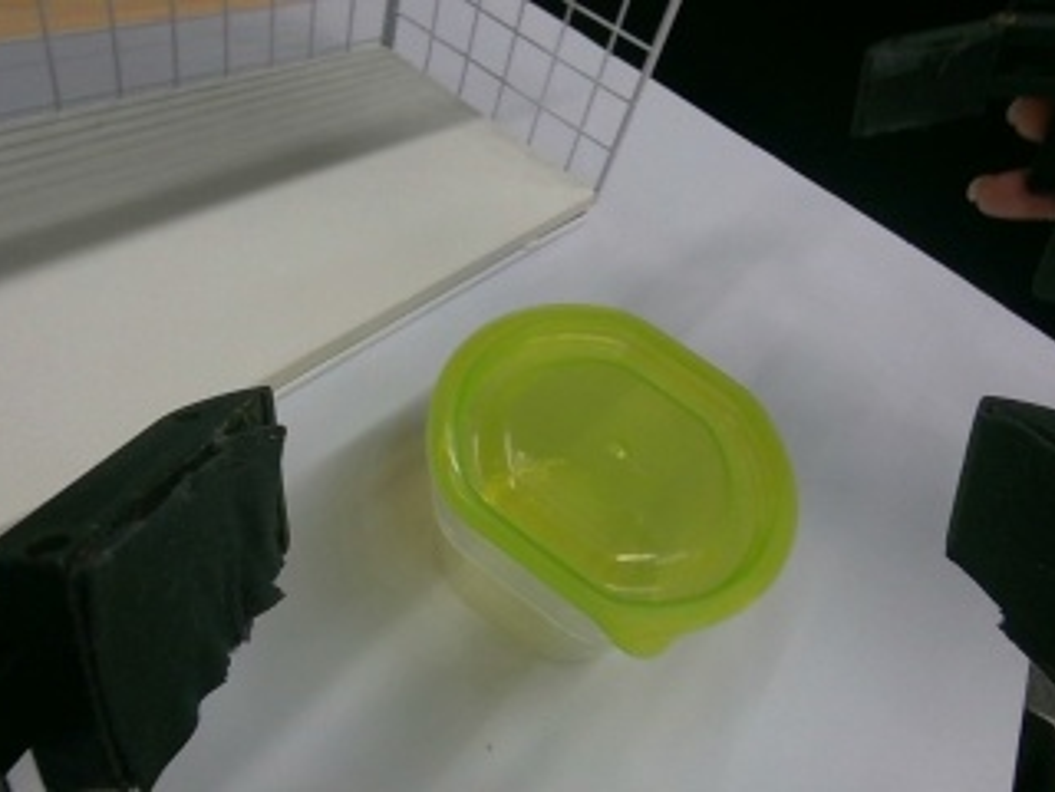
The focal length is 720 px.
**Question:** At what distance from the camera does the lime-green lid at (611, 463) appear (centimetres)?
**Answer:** Roughly 19.9 cm from the viewpoint.

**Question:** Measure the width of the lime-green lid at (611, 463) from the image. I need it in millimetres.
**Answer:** Maybe 102 mm.

